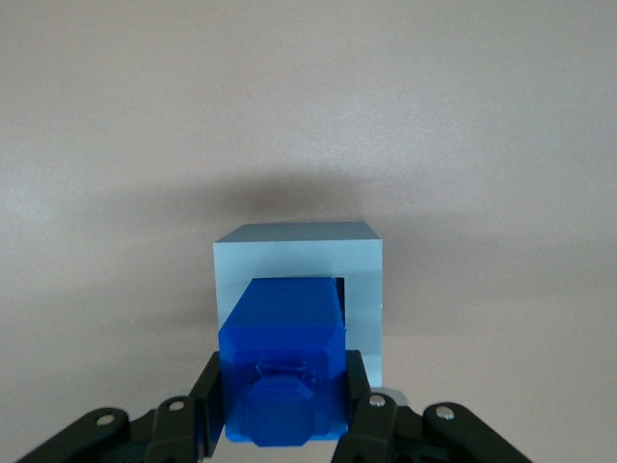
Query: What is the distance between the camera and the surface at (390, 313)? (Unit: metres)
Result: roughly 0.284 m
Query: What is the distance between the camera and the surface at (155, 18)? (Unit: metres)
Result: roughly 0.258 m
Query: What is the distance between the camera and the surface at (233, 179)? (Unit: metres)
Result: roughly 0.273 m
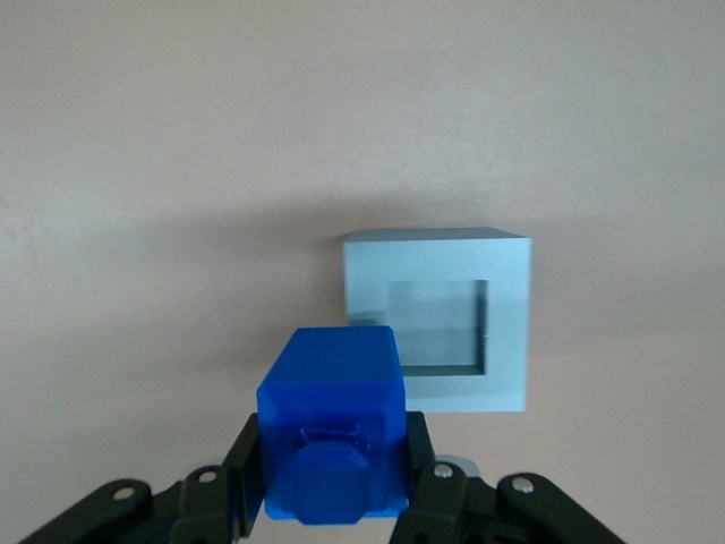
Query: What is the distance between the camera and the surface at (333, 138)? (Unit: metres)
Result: roughly 0.283 m
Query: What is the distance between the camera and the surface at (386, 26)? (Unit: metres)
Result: roughly 0.271 m
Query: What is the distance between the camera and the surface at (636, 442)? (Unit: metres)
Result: roughly 0.311 m
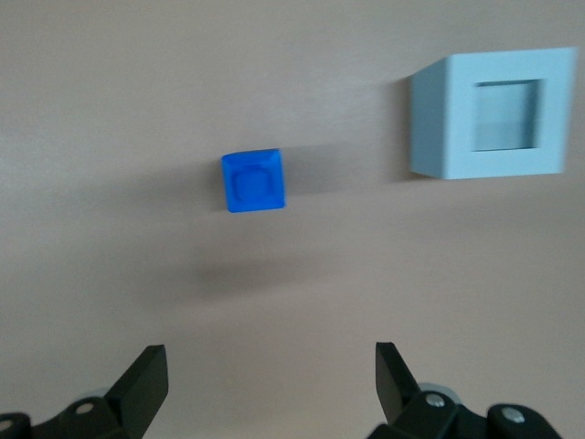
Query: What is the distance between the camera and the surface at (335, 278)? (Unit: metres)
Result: roughly 0.362 m
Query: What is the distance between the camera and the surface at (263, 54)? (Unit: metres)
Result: roughly 0.315 m
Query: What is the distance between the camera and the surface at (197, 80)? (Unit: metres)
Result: roughly 0.317 m
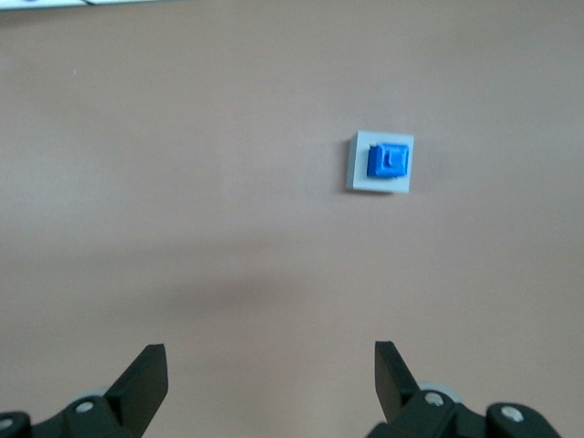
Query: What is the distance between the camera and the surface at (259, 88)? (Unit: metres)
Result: roughly 0.628 m
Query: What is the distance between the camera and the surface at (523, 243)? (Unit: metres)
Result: roughly 0.654 m
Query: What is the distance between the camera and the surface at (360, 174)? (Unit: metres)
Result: roughly 0.567 m
